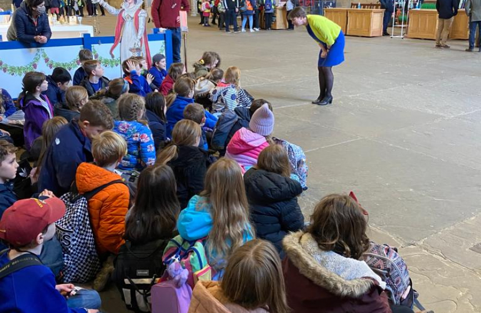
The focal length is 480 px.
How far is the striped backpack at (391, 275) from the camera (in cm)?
250.0
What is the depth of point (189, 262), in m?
2.586
